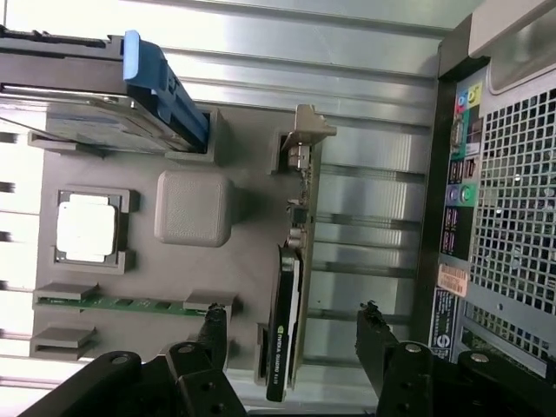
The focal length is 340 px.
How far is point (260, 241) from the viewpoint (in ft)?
0.901

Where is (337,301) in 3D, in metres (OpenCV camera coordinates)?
(0.050, 0.074, 0.283)

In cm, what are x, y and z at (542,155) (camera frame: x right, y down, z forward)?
(13.6, -2.9, 17.4)

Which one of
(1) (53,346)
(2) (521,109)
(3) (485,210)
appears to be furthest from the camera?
(1) (53,346)

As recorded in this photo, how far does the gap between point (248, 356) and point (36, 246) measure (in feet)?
0.642

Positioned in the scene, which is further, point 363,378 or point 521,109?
point 363,378

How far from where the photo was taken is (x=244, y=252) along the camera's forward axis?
0.901ft

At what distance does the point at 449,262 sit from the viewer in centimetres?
25.1

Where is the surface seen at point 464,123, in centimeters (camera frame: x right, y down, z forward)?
(13.6, -6.5, 24.7)

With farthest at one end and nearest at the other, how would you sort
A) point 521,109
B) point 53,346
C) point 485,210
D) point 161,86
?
1. point 53,346
2. point 485,210
3. point 521,109
4. point 161,86

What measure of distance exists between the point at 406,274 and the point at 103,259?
0.788ft

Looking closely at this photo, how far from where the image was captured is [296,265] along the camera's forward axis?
7.89 inches

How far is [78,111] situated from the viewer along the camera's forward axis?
14.1 cm

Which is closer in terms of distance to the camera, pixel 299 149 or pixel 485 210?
pixel 299 149

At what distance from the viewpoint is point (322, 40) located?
0.904ft

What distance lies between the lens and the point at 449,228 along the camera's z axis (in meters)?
0.255

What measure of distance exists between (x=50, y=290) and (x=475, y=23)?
1.139 feet

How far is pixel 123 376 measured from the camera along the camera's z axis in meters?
0.087

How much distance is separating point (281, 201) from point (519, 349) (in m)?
0.177

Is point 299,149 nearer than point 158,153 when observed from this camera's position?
Yes

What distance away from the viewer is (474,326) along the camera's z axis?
23.3cm

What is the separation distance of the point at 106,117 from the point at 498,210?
0.720 ft
